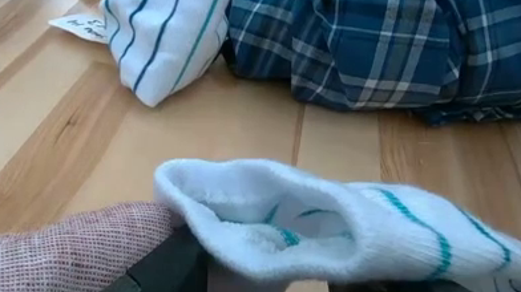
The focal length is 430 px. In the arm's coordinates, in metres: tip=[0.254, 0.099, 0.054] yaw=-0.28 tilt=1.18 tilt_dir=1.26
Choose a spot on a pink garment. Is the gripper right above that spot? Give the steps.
Pink garment: at (59, 268)
Spot straight below the gripper: (263, 239)
Gap right in the image: about -0.047 m
Gap up in the image: about -0.014 m
Image right, in the arm's axes = (cos(yaw), sin(yaw)) = (cos(-0.28), sin(-0.28)) = (0.961, -0.276)
Image up, in the arm's axes = (-sin(yaw), cos(yaw)) = (0.276, 0.961)
Move = gap right * image right + gap up * image up = -0.047 * (0.961, -0.276) + (-0.014) * (0.276, 0.961) = (-0.049, 0.000) m
Goal = tip + move = (0.254, 0.099) + (-0.049, 0.000) = (0.205, 0.099) m
Distance to move = sqrt((-0.049)^2 + 0.000^2) = 0.049 m
Lined up (within 0.02 m)? 0.049 >= 0.02, so no
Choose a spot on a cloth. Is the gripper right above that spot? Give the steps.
Cloth: at (165, 3)
Spot straight below the gripper: (263, 239)
Gap right in the image: about -0.042 m
Gap up in the image: about 0.167 m
Image right, in the arm's axes = (cos(yaw), sin(yaw)) = (cos(-0.28), sin(-0.28)) = (0.961, -0.276)
Image up, in the arm's axes = (-sin(yaw), cos(yaw)) = (0.276, 0.961)
Move = gap right * image right + gap up * image up = -0.042 * (0.961, -0.276) + 0.167 * (0.276, 0.961) = (0.006, 0.172) m
Goal = tip + move = (0.254, 0.099) + (0.006, 0.172) = (0.260, 0.271) m
Distance to move = sqrt(0.006^2 + 0.172^2) = 0.172 m
Lined up (within 0.02 m)? 0.172 >= 0.02, so no
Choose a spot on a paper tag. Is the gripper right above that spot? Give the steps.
Paper tag: at (81, 24)
Spot straight below the gripper: (263, 239)
Gap right in the image: about -0.102 m
Gap up in the image: about 0.210 m
Image right, in the arm's axes = (cos(yaw), sin(yaw)) = (cos(-0.28), sin(-0.28)) = (0.961, -0.276)
Image up, in the arm's axes = (-sin(yaw), cos(yaw)) = (0.276, 0.961)
Move = gap right * image right + gap up * image up = -0.102 * (0.961, -0.276) + 0.210 * (0.276, 0.961) = (-0.040, 0.230) m
Goal = tip + move = (0.254, 0.099) + (-0.040, 0.230) = (0.214, 0.329) m
Distance to move = sqrt((-0.040)^2 + 0.230^2) = 0.233 m
Lined up (within 0.02 m)? 0.233 >= 0.02, so no
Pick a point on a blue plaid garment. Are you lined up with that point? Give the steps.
Blue plaid garment: at (460, 21)
Spot straight below the gripper: (263, 239)
Gap right in the image: about 0.110 m
Gap up in the image: about 0.140 m
Image right, in the arm's axes = (cos(yaw), sin(yaw)) = (cos(-0.28), sin(-0.28)) = (0.961, -0.276)
Image up, in the arm's axes = (-sin(yaw), cos(yaw)) = (0.276, 0.961)
Move = gap right * image right + gap up * image up = 0.110 * (0.961, -0.276) + 0.140 * (0.276, 0.961) = (0.144, 0.104) m
Goal = tip + move = (0.254, 0.099) + (0.144, 0.104) = (0.398, 0.203) m
Distance to move = sqrt(0.144^2 + 0.104^2) = 0.178 m
Lined up (within 0.02 m)? 0.178 >= 0.02, so no
